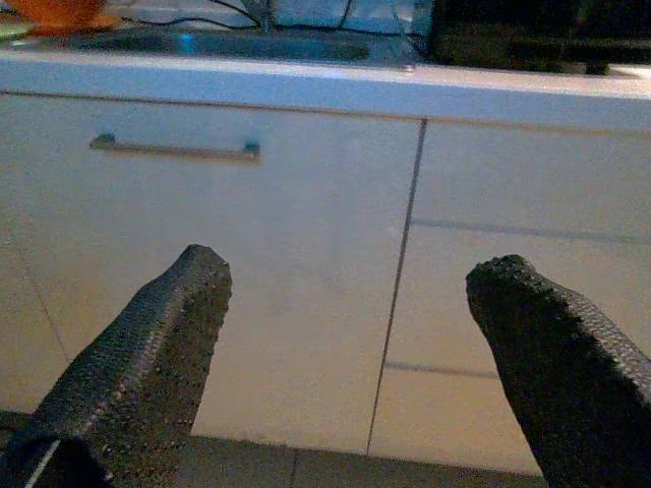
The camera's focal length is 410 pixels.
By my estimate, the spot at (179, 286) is 0.078 m from the camera.
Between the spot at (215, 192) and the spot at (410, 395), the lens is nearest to the spot at (215, 192).
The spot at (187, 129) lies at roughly 0.466 m from the camera.
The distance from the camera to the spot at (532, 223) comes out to 0.499 m.
